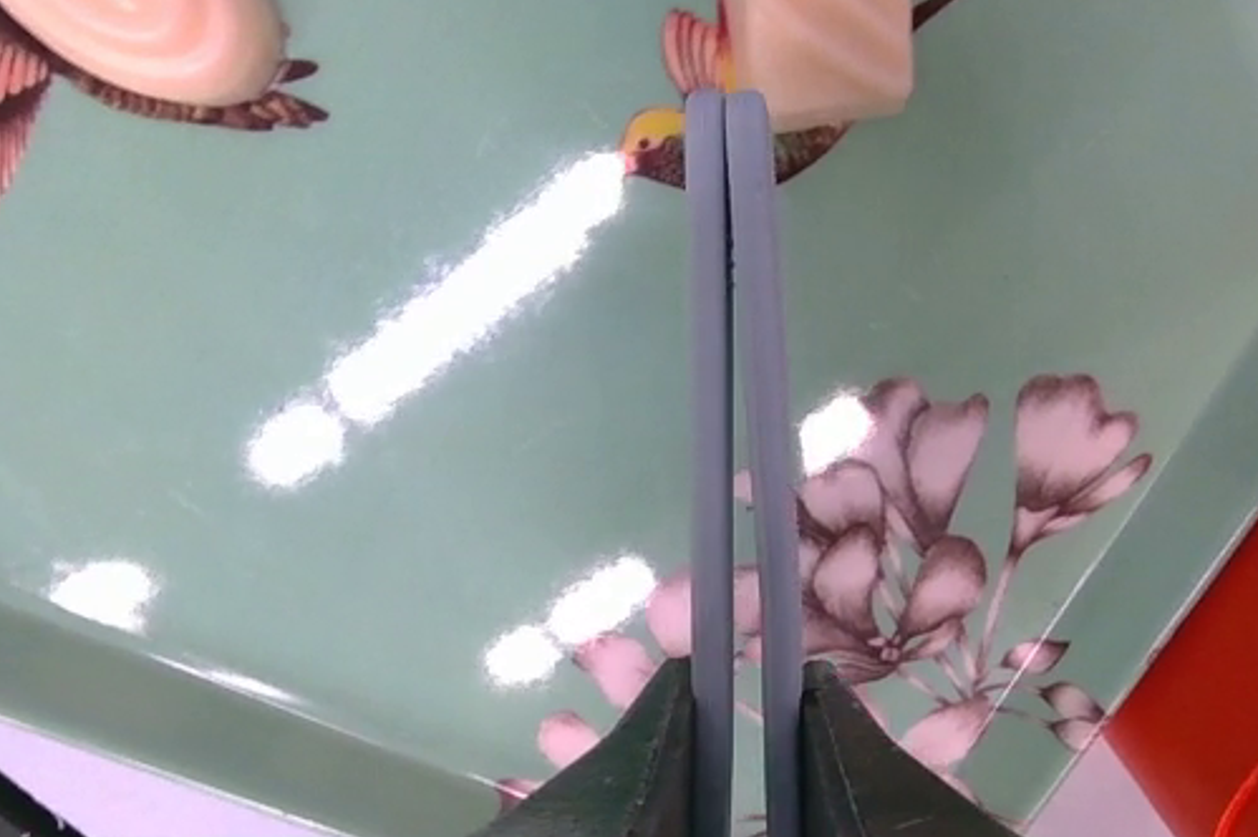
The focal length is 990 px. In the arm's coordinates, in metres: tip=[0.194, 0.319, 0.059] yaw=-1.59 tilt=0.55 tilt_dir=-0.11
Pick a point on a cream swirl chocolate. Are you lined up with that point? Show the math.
Cream swirl chocolate: pixel (167, 26)
Spot straight below the gripper: (739, 579)
Gap right in the picture ≈ -0.079 m
Gap up in the picture ≈ 0.092 m
Picture right, in the arm's axes = (cos(yaw), sin(yaw)) = (cos(-1.59), sin(-1.59)) = (-0.019, -1.000)
Picture up, in the arm's axes = (-sin(yaw), cos(yaw)) = (1.000, -0.019)
Move = gap right × picture right + gap up × picture up = -0.079 × (-0.019, -1.000) + 0.092 × (1.000, -0.019) = (0.094, 0.077) m
New position = tip + move = (0.194, 0.319) + (0.094, 0.077) = (0.288, 0.396) m
Distance to move = √(0.094² + 0.077²) = 0.122 m
Lined up (within 0.02 m)? 0.122 ≥ 0.02, so no
